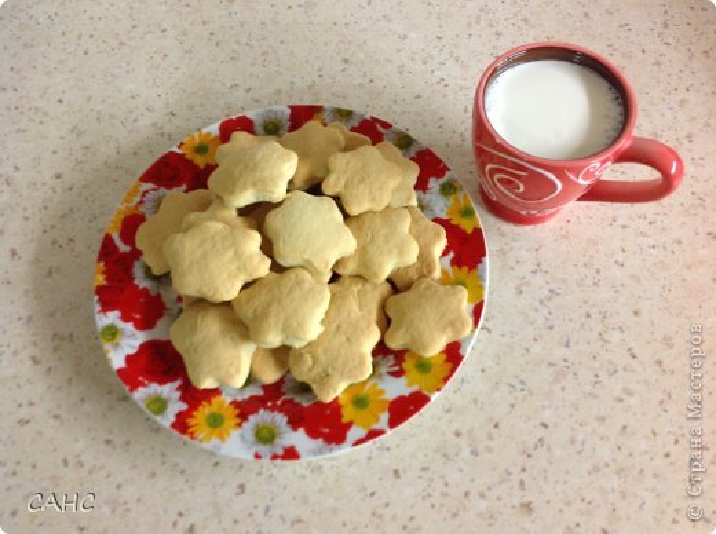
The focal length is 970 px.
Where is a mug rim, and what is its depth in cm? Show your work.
Location: (573, 48)
Endpoints: (478, 84), (635, 117)
Apparent size = sqrt((635 - 478)**2 + (117 - 84)**2) = 160 px
Physical size ~ 8.5 cm
Depth = focal length * physical size / apparent size = 970 * 8.5 / 160 = 51.5 cm
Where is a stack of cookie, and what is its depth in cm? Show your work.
Location: (302, 262)
Endpoints: (145, 259), (464, 289)
Apparent size = sqrt((464 - 145)**2 + (289 - 259)**2) = 320 px
Physical size ~ 17.5 cm
Depth = focal length * physical size / apparent size = 970 * 17.5 / 320 = 53.0 cm
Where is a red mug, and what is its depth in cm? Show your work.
Location: (563, 179)
Endpoints: (472, 143), (682, 163)
Apparent size = sqrt((682 - 472)**2 + (163 - 143)**2) = 211 px
Physical size ~ 11.4 cm
Depth = focal length * physical size / apparent size = 970 * 11.4 / 211 = 52.4 cm
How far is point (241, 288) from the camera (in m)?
0.528
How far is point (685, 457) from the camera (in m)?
0.532
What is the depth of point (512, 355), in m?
0.555
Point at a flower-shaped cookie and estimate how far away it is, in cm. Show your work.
Location: (338, 350)
Endpoints: (314, 392), (360, 310)
Apparent size = sqrt((360 - 314)**2 + (392 - 310)**2) = 94 px
Physical size ~ 5.0 cm
Depth = focal length * physical size / apparent size = 970 * 5.0 / 94 = 51.6 cm
